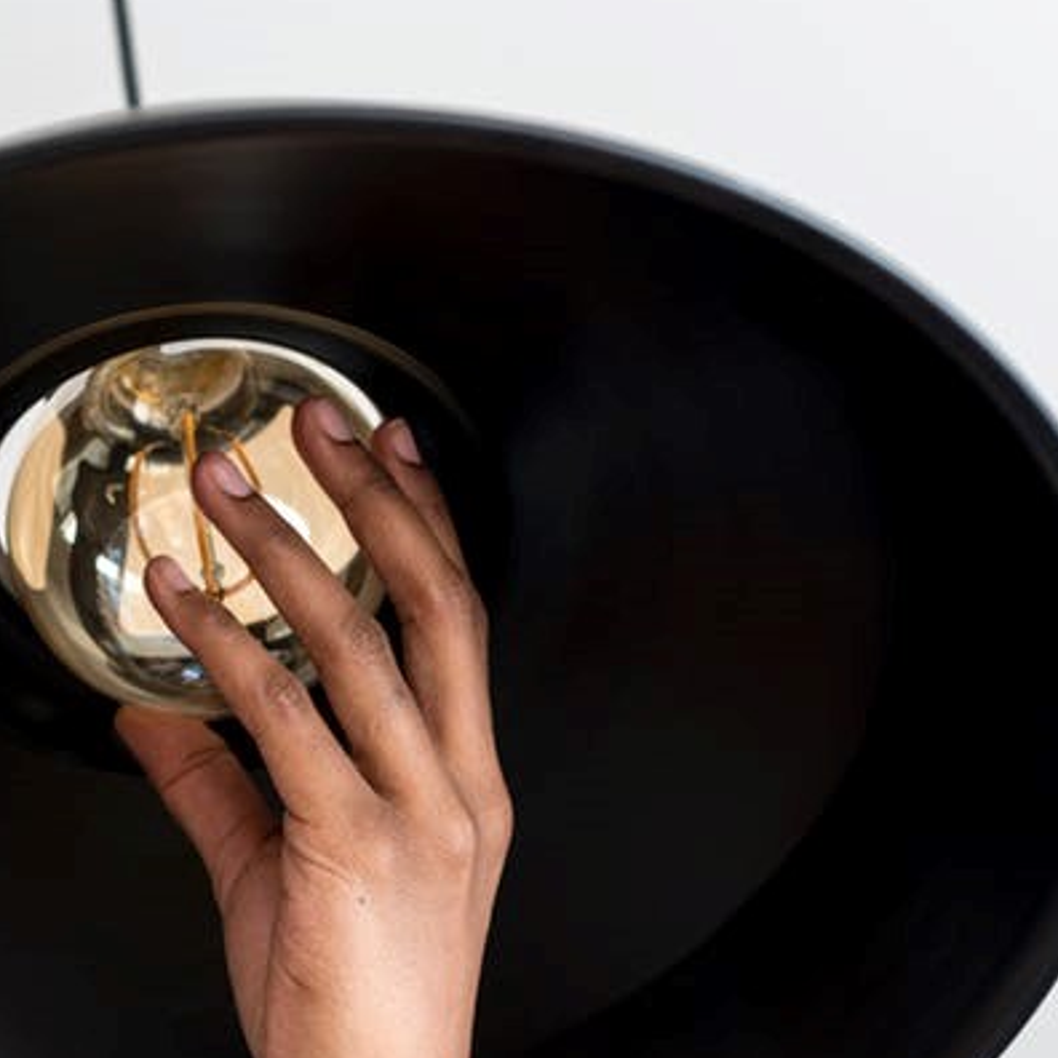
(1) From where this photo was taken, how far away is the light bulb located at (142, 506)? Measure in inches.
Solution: Somewhere near 45.1 in.
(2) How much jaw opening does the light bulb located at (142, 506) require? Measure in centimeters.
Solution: About 9.4 cm.
